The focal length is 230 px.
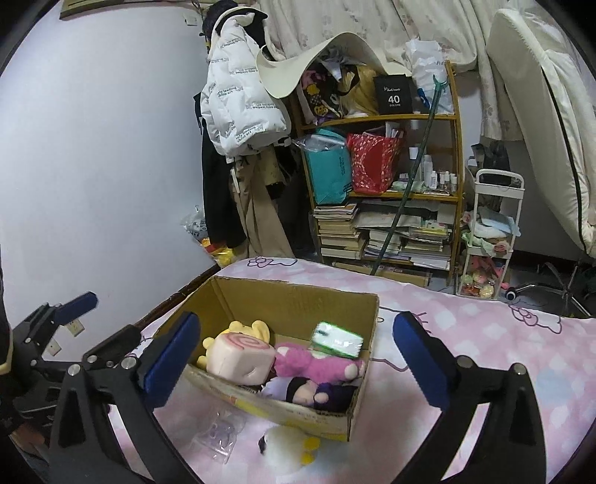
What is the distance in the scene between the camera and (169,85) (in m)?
0.90

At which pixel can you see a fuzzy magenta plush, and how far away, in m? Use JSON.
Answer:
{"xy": [317, 367], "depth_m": 0.232}

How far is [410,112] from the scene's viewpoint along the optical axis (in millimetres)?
687

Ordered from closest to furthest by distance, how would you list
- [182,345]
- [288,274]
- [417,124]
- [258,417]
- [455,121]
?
[182,345] → [258,417] → [288,274] → [455,121] → [417,124]

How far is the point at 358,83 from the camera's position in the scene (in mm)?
731

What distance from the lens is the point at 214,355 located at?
0.726ft

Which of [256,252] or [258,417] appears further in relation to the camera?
[256,252]

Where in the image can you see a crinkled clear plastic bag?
(220, 434)

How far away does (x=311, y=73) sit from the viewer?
73.9 centimetres

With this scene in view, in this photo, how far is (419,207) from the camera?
901 mm

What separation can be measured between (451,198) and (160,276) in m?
1.43

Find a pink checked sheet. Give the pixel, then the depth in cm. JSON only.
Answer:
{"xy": [484, 335], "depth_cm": 25.0}

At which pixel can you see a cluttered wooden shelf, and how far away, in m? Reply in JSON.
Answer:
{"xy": [384, 119], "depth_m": 0.742}

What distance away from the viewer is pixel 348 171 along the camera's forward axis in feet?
3.03

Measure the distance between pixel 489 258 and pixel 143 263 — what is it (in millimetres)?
1744

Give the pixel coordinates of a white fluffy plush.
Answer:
(287, 445)

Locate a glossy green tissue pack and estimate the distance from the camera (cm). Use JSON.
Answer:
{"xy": [337, 341], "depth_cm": 22.9}

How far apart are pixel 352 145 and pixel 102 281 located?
4.338ft

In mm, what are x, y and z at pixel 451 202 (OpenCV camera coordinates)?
(648, -186, 790)

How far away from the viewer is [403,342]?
9.1 cm

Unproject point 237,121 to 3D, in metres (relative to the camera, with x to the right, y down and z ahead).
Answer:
(-0.201, -0.425, 0.679)

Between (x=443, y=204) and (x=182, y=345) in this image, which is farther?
(x=443, y=204)

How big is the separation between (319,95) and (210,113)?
450 mm
